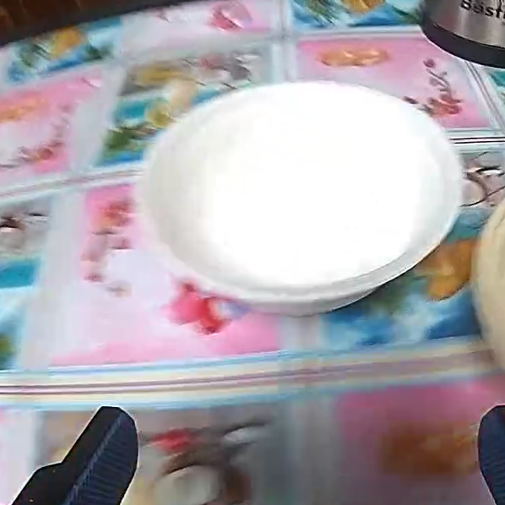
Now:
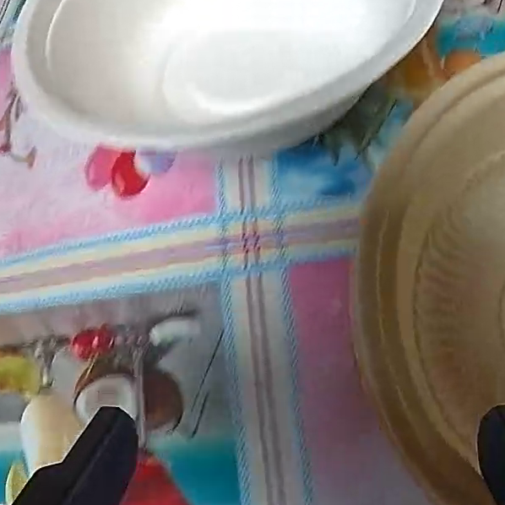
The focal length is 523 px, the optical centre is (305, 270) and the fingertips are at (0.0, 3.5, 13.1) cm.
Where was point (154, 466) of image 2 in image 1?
out of view
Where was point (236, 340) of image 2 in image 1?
[295, 443]
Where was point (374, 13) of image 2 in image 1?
[406, 219]
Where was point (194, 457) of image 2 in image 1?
out of view
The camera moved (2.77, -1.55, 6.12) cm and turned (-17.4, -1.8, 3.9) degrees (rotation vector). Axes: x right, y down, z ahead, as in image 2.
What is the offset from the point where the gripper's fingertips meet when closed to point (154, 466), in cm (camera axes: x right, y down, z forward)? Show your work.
In image 1: out of view, so can't triangulate
Depth by eye ≈ 15.6 cm
Right of the camera ≈ -4.9 cm
Down from the camera ≈ 6.4 cm
From the fingertips = (right, down, depth) - fingertips = (-4.9, 6.4, 15.6) - (0.0, 3.5, 13.1) = (-4.9, 2.9, 2.5) cm
Between the fingers? no
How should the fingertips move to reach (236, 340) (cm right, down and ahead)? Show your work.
In image 1: (295, 443)
Lens distortion: small
Without the rotation = (295, 443) rotated by (17.4, 1.8, -3.9) degrees = (318, 278)
Shift in x = 318 - 236 = 82 px
Pixels from centre = 318 - 305 = 13 px
Depth = (focal length × move right - pixels from centre × move ahead) / shift = (523 × 2.77 - 13 × 6.12) / 82 = (1448.71 - 79.56) / 82 = 1369.15 / 82 = 16.7 cm
Right of the camera = (x - centre x) × depth / focal length = (236 - 305) × 16.7 / 523 = -2.2 cm
Down from the camera = (y - centre y) × depth / focal length = (340 - 270) × 16.7 / 523 = 2.2 cm
From the fingertips = (right, down, depth) - fingertips = (-2.2, 2.2, 16.7) - (0.0, 3.5, 13.1) = (-2.2, -1.3, 3.6) cm
Between the fingers? no
